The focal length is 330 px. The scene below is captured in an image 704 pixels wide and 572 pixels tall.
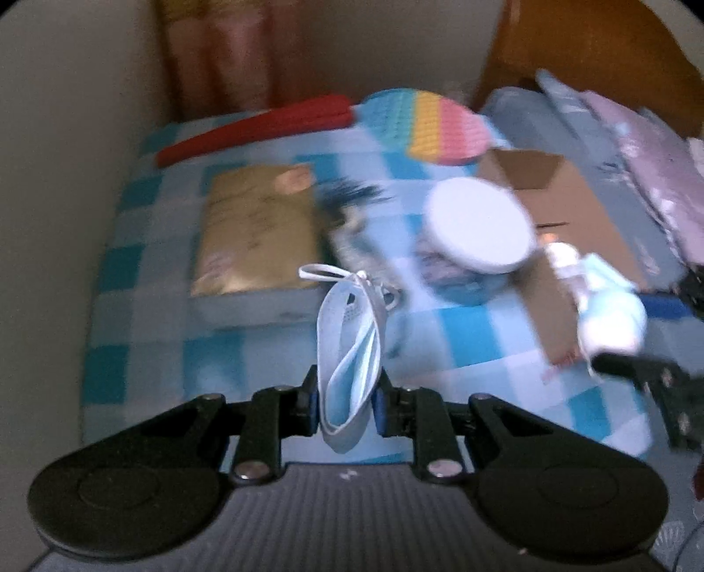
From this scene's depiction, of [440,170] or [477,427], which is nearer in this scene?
[477,427]

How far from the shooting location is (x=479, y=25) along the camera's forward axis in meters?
0.774

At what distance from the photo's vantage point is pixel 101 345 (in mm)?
234

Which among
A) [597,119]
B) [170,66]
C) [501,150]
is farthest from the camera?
[597,119]

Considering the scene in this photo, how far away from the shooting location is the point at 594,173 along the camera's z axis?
25.34 inches

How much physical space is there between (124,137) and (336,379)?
1.362 feet

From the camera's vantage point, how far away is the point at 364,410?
112 millimetres

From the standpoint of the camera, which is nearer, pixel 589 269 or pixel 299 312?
pixel 299 312

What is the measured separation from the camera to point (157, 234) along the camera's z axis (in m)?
0.296

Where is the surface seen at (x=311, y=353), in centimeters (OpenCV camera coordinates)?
(-2.9, 4.7, 25.2)

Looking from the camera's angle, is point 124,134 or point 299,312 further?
point 124,134

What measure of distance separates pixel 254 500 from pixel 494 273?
23.3cm

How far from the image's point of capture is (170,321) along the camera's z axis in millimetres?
253

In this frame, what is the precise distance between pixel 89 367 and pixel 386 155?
0.401m

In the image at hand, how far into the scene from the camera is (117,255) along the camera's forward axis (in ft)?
0.920

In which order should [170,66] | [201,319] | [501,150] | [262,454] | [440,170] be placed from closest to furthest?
[262,454] → [201,319] → [501,150] → [440,170] → [170,66]

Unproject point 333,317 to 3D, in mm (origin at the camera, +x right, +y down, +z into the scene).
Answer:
(-6, 9, 126)

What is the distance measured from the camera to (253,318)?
24.1 centimetres

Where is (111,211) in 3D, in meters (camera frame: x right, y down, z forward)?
(-0.273, -0.094, 0.295)

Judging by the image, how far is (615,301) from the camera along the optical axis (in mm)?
133

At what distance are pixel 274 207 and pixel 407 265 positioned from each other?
5.19 inches

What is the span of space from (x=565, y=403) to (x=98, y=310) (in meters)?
0.449

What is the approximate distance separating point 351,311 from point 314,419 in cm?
4.5
